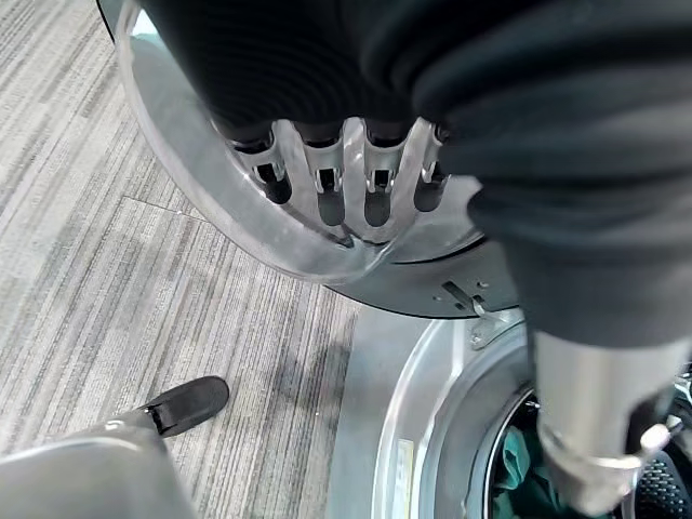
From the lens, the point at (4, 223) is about 49.7 cm away.
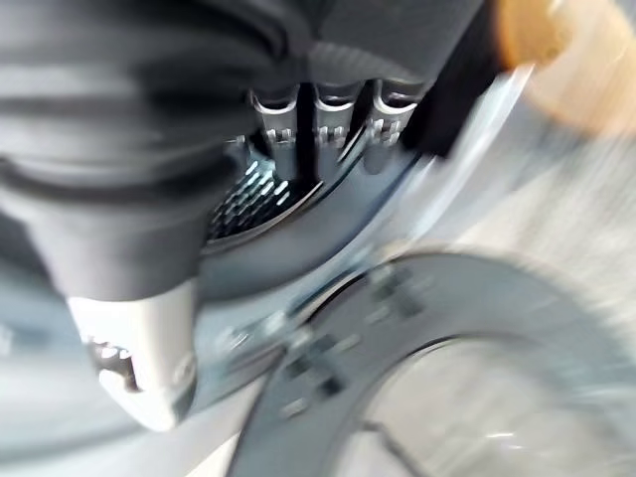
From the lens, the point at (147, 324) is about 7.8 cm away.
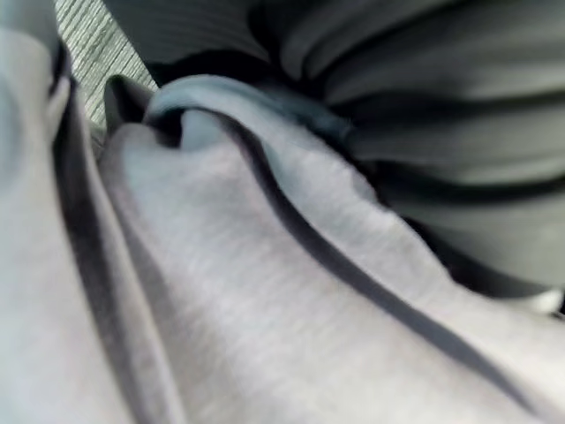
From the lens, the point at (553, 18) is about 4.8 cm away.
